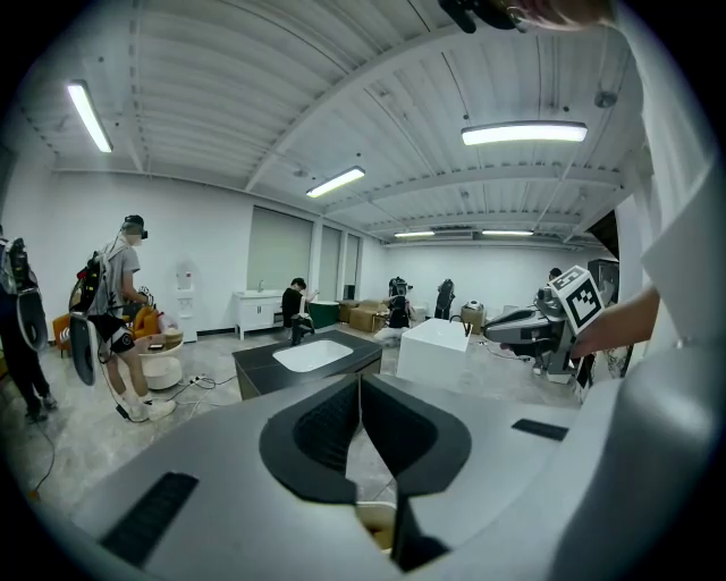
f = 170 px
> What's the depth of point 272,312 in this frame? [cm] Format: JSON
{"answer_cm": 302.0}
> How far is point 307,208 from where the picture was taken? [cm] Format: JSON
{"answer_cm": 363.9}
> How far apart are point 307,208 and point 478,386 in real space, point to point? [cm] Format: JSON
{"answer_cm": 454.5}
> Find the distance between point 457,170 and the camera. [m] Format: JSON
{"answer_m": 2.026}
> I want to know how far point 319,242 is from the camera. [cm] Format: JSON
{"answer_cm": 422.2}
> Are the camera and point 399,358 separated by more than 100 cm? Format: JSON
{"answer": true}
